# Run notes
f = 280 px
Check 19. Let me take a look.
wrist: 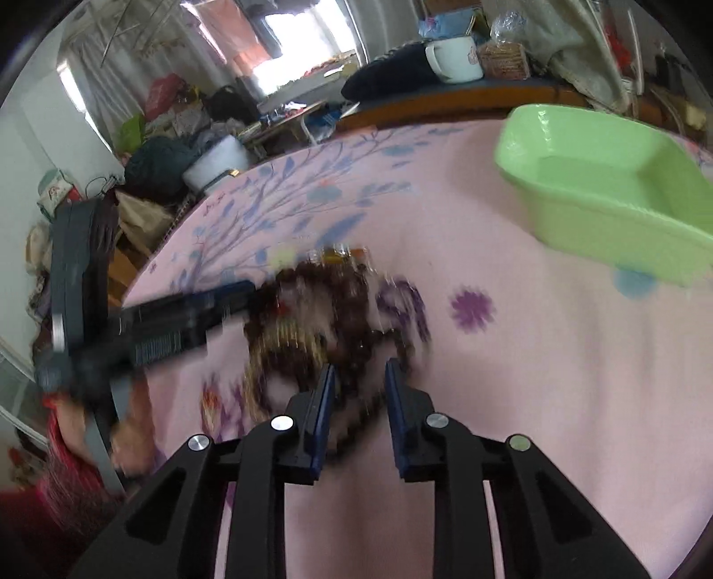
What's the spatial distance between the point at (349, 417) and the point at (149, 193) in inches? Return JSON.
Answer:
{"estimate_in": 69.9}
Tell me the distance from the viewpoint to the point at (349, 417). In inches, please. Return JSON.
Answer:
{"estimate_in": 5.2}
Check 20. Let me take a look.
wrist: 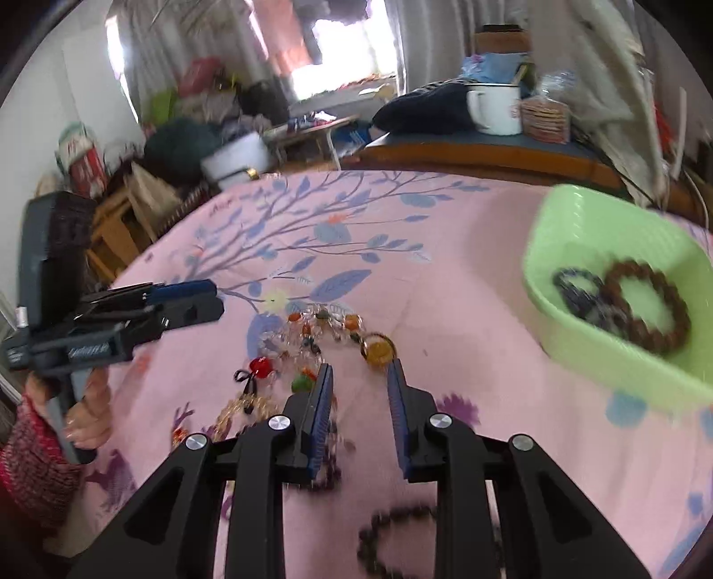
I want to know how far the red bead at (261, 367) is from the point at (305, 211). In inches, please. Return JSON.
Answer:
{"estimate_in": 9.9}
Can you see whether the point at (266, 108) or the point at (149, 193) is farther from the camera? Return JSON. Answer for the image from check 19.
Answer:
{"estimate": "point at (266, 108)"}
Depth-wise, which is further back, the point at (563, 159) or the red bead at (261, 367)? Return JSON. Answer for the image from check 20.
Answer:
{"estimate": "point at (563, 159)"}
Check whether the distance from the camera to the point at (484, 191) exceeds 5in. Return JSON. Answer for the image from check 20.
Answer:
{"estimate": true}
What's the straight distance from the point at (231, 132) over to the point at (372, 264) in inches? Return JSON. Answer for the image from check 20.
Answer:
{"estimate_in": 73.8}
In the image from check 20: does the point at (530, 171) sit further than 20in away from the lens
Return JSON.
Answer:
{"estimate": false}
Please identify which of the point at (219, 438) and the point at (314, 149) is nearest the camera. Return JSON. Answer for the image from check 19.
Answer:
{"estimate": "point at (219, 438)"}
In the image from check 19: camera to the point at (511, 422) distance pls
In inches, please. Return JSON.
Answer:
{"estimate_in": 3.8}
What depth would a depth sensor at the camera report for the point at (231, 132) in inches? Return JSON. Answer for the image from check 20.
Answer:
{"estimate_in": 57.2}
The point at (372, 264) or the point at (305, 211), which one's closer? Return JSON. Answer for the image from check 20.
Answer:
{"estimate": "point at (372, 264)"}
